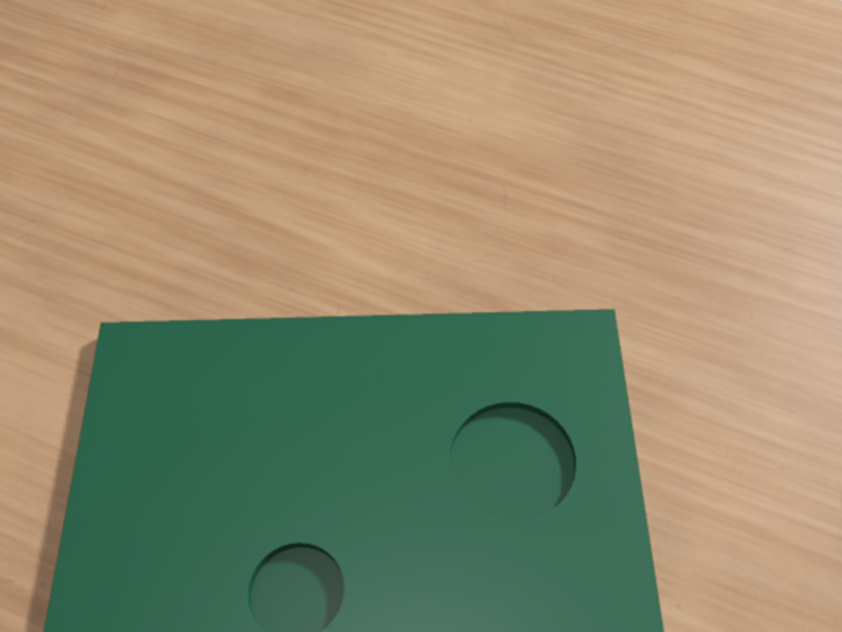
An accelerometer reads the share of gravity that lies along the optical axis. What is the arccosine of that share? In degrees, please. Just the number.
31
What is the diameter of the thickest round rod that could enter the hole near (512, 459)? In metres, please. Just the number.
0.042
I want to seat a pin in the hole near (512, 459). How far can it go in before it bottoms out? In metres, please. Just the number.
0.005
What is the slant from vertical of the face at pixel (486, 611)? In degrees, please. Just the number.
90
